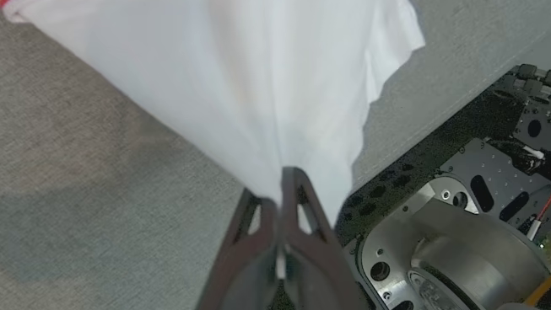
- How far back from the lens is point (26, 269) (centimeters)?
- 19.8cm
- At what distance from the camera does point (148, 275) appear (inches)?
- 8.7in
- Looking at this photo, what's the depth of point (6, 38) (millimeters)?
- 177mm
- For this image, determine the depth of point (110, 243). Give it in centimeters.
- 21.1cm
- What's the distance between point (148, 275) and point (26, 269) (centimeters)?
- 5.6cm
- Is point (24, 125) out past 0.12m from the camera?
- yes
